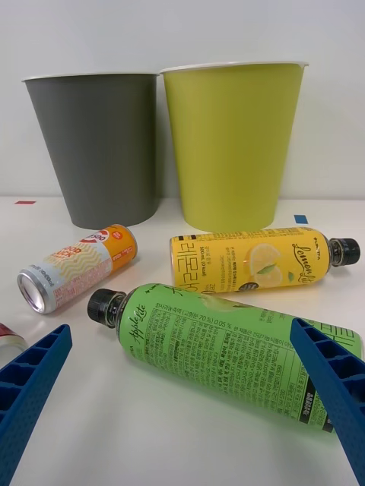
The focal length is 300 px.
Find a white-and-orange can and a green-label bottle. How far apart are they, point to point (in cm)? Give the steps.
White-and-orange can: pixel (76, 266), depth ≈ 31.3 cm
Green-label bottle: pixel (220, 342), depth ≈ 19.3 cm
Difference in the image plane ≈ 14.1 cm
Depth difference = 31.3 - 19.3 = 12.0 cm
Total distance = √(difference in the image plane² + depth difference²) = √(14.1² + 12.0²) = 18.5 cm
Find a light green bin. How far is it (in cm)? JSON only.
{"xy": [233, 143], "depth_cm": 39.3}
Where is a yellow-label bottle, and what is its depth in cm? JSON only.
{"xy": [254, 261], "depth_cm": 29.8}
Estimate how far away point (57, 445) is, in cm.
19.3
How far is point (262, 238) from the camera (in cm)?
30.7
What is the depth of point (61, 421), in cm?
20.7
